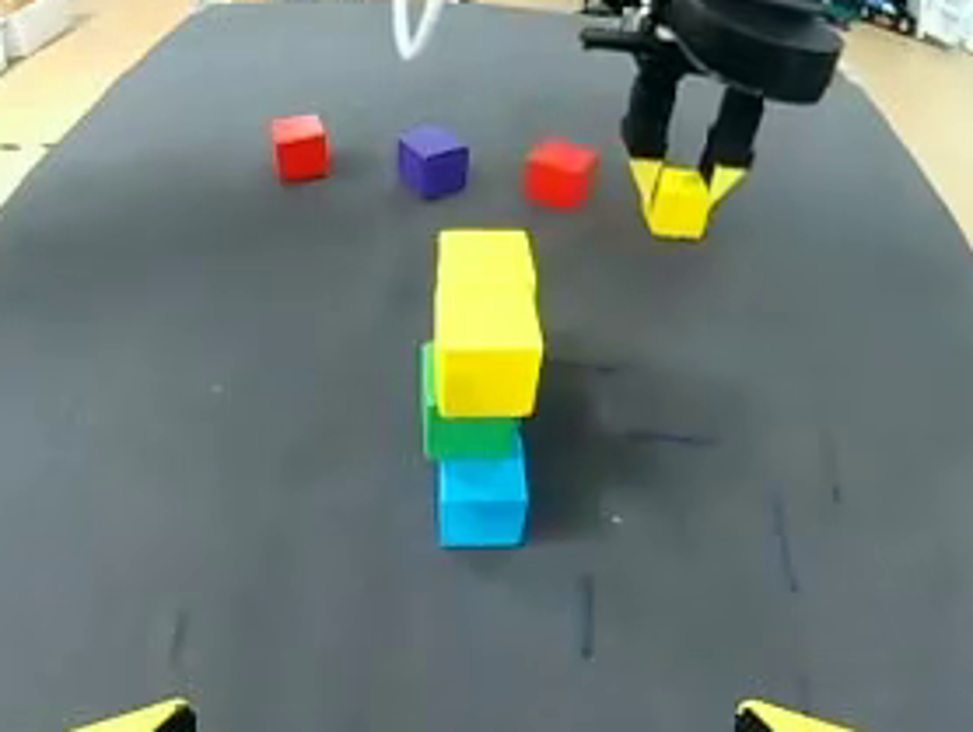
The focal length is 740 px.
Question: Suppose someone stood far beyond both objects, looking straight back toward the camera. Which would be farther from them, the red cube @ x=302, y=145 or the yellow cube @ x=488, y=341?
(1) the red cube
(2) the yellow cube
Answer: (2)

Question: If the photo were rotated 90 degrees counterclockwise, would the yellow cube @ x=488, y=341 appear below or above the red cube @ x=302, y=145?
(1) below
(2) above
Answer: (2)

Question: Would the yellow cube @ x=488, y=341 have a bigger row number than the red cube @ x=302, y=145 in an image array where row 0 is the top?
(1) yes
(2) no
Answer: (1)

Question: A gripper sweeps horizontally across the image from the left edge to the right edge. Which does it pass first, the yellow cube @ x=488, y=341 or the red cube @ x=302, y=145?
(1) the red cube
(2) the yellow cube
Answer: (1)

